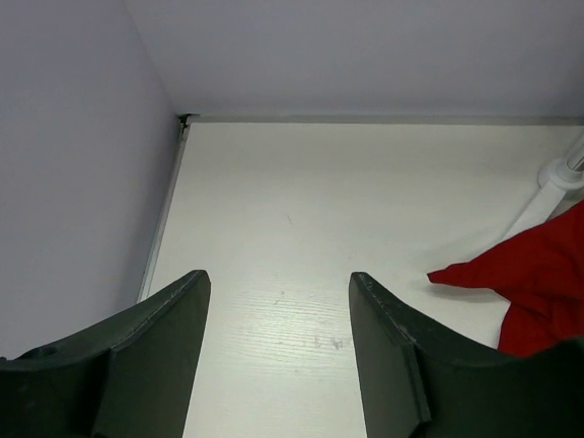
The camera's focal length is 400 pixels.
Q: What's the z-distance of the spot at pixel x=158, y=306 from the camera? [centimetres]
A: 10 centimetres
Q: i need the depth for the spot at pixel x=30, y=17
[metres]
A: 0.39 metres
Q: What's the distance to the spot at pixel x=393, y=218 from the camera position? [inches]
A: 23 inches
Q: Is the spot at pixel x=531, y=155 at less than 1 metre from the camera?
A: yes
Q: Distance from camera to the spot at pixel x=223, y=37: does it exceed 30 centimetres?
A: yes
